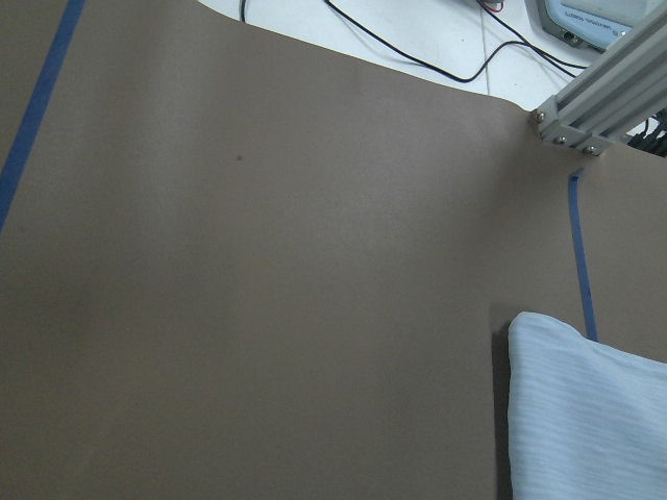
Prompt: Less than 400 mm from the camera: is that where the spot at pixel (59, 329) is? Reply YES or NO.
Response: YES

Prompt: How far does the spot at pixel (59, 329) sit from the spot at pixel (58, 249), in mm?
Response: 44 mm

Prompt: How long would a straight line from the spot at pixel (510, 181) to the spot at pixel (33, 94) be, in mm?
Response: 337 mm

Prompt: If you measured from the camera, would the spot at pixel (549, 149) or the spot at pixel (326, 373) be closer?
Response: the spot at pixel (326, 373)

Prompt: The spot at pixel (595, 233) from the spot at pixel (549, 149), distance, in mm?
Response: 82 mm

Prompt: Please compare the spot at pixel (33, 94) and the spot at pixel (510, 181) and say which is nearer to the camera.
Response: the spot at pixel (33, 94)

